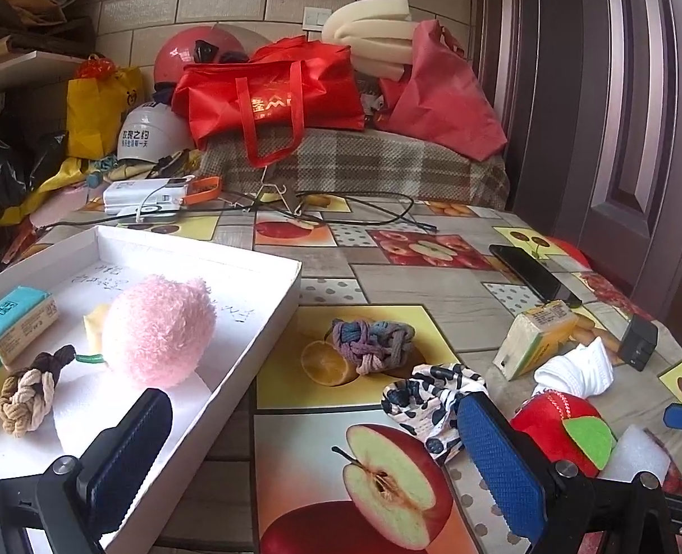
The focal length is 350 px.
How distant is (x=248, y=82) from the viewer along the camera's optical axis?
2.088ft

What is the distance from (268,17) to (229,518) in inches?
45.44

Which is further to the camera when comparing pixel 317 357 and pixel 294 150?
pixel 294 150

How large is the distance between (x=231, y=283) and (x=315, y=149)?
1.679 feet

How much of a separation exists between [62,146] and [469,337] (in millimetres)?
980

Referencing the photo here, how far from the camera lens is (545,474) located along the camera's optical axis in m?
0.063

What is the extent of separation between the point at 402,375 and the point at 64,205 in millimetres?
856

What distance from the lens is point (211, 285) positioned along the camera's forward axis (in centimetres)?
29.6

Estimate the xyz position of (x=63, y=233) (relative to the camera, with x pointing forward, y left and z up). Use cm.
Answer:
(37.1, 38.8, 7.0)

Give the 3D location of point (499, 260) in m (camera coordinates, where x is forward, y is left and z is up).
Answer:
(0.482, -0.238, 0.028)

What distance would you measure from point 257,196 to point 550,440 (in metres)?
0.496

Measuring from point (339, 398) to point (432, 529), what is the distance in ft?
0.336

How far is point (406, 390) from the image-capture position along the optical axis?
7.75 inches

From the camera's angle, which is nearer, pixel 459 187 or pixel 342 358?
pixel 342 358

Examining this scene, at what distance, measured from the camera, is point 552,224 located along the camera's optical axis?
871 millimetres

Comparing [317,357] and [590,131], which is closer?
[317,357]

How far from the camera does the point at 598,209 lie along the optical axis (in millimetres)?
710

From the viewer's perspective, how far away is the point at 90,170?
2.232 feet

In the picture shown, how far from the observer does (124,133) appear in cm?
69.3

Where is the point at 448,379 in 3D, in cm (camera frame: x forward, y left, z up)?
(19.1, -6.4, -5.9)

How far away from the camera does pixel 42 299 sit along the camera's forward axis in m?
0.195

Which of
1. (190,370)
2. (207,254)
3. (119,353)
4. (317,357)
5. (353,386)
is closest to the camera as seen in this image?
(119,353)

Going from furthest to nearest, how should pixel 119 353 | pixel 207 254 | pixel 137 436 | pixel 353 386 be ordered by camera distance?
pixel 207 254 → pixel 353 386 → pixel 119 353 → pixel 137 436
